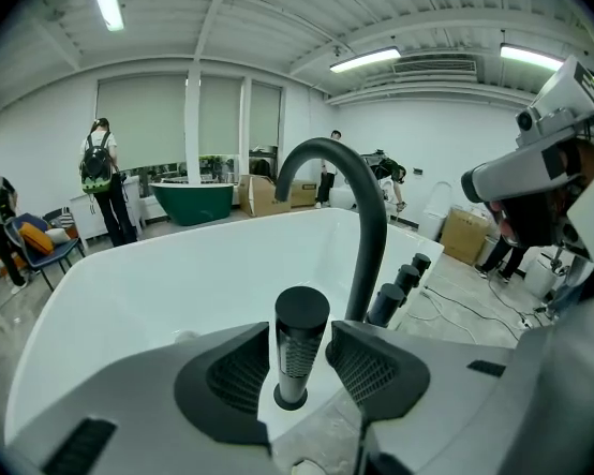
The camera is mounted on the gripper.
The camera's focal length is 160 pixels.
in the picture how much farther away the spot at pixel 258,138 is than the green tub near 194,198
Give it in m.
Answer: The range offset of the spot at pixel 258,138 beyond the green tub near 194,198 is 0.90 metres.
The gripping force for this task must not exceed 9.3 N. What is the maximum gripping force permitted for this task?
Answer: The maximum permitted gripping force is 9.3 N.
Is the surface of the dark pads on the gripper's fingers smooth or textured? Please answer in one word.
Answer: Textured
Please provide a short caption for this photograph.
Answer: Robot gripper at a white bathtub
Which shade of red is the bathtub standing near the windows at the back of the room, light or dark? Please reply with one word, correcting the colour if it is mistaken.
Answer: Green
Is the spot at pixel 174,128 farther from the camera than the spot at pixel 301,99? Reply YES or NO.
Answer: NO
